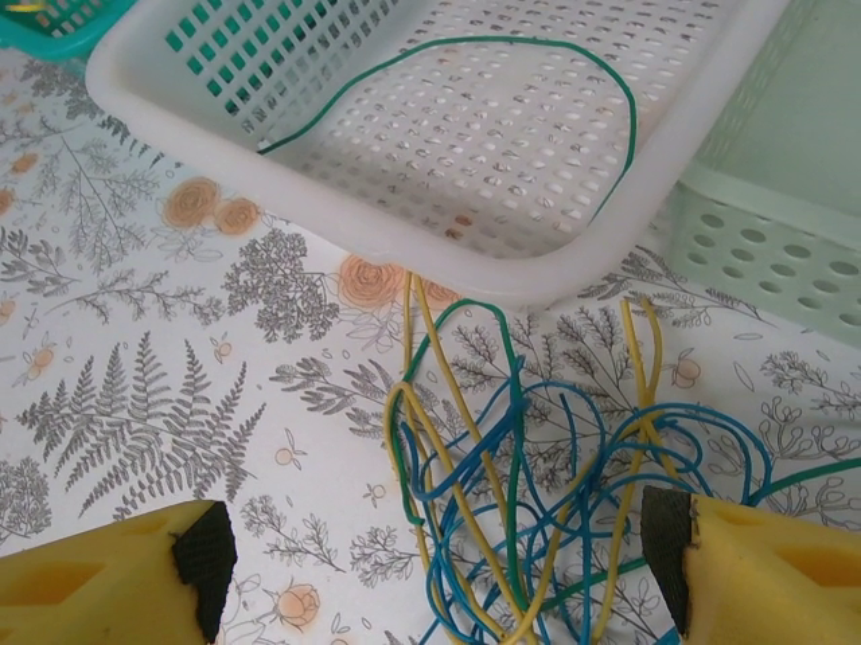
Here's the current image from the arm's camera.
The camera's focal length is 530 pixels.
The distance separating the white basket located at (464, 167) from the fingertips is 23.6 cm.
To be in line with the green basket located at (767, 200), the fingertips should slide 10.4 cm to the right.
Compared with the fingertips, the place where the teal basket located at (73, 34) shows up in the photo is higher.
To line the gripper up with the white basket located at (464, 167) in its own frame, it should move 1.8 cm to the right and 2.6 cm up.
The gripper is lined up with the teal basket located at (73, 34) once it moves 17.7 cm to the left and 9.2 cm up.
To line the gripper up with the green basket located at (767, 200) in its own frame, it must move 3.7 cm up.
